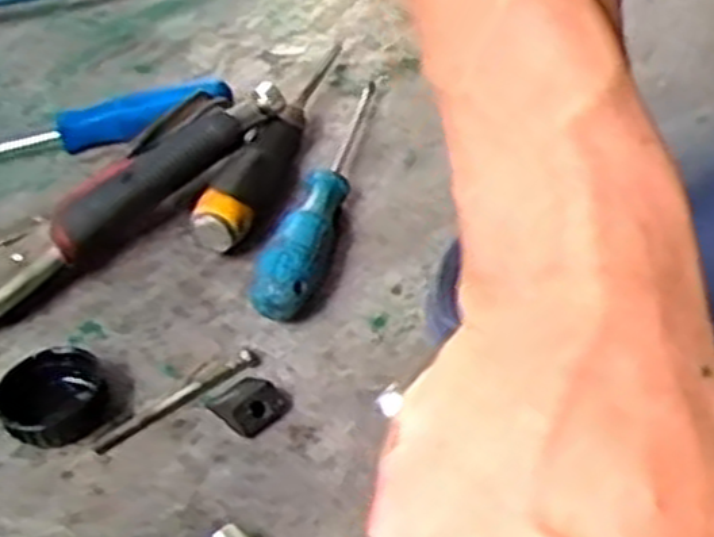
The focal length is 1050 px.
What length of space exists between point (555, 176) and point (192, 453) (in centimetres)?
24.2

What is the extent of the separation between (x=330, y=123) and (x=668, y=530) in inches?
16.20

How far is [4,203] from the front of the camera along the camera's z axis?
0.598m

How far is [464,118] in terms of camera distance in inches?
10.67

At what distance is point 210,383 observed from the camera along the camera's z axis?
467 mm

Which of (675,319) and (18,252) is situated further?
(18,252)

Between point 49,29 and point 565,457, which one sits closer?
point 565,457

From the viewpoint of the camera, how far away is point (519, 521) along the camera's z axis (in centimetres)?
23.6

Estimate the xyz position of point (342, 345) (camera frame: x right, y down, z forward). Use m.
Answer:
(-0.006, 0.035, 0.477)

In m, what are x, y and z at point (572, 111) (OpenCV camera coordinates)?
(0.054, -0.039, 0.256)

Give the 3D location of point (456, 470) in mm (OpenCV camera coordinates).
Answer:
(24, 48, 249)

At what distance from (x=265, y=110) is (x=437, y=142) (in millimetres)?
98

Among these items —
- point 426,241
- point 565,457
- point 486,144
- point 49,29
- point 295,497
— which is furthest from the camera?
point 49,29

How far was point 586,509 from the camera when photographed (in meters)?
0.232

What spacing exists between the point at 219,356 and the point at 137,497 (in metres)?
0.078

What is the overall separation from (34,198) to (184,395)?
7.90 inches

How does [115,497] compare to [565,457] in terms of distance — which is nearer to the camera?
[565,457]

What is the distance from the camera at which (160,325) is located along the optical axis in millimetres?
503

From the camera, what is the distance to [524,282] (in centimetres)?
25.3

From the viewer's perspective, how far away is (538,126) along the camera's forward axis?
258mm

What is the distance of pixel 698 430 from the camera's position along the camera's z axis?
24.1 centimetres

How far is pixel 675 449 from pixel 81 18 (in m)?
0.632

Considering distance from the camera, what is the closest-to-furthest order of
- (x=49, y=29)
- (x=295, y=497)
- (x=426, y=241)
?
(x=295, y=497), (x=426, y=241), (x=49, y=29)
